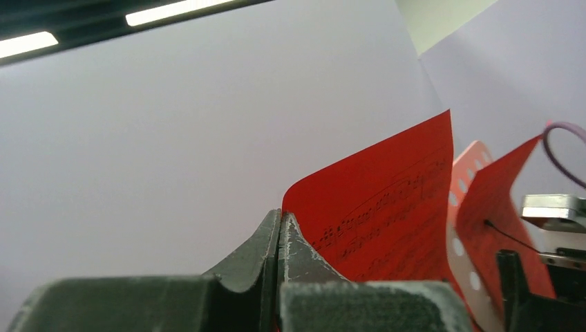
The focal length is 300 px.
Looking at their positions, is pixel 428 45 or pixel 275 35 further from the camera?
pixel 428 45

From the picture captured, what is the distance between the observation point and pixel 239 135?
2.113 feet

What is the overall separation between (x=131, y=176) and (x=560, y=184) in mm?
1047

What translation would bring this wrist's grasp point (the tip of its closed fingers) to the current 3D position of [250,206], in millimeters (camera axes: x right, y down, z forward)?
(-90, 54, 471)

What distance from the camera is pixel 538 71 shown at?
75.8 centimetres

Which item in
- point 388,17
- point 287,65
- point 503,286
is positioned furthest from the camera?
point 388,17

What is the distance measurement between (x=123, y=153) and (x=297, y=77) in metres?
0.422

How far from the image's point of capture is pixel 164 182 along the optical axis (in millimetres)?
572

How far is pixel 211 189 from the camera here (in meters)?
0.600

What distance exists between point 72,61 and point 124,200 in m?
0.281

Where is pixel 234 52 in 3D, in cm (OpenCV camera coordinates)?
(-14.5, -26.7, 68.3)

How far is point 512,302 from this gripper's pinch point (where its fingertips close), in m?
0.296

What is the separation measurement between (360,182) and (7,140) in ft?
2.033

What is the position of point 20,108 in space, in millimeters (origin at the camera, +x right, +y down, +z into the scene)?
(-480, -103, 508)

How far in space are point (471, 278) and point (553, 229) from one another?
9.8cm

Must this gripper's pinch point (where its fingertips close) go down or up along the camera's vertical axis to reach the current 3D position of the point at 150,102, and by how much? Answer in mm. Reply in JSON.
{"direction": "up", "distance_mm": 156}

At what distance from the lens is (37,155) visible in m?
0.508

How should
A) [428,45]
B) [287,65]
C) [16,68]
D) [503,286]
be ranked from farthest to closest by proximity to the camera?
[428,45]
[287,65]
[16,68]
[503,286]

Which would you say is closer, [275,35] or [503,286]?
[503,286]

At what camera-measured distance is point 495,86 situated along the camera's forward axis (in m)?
0.846

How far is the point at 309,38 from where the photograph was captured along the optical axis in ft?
2.549

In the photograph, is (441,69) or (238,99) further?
(441,69)

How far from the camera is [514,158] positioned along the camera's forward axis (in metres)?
0.369

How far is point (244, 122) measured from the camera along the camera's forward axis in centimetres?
65.5

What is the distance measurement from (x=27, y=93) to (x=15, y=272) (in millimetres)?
307

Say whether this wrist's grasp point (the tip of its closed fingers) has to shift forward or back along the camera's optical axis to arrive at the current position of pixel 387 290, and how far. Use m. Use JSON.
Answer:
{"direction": "back", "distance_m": 0.115}

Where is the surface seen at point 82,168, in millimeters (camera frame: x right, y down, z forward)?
(-388, 0, 530)
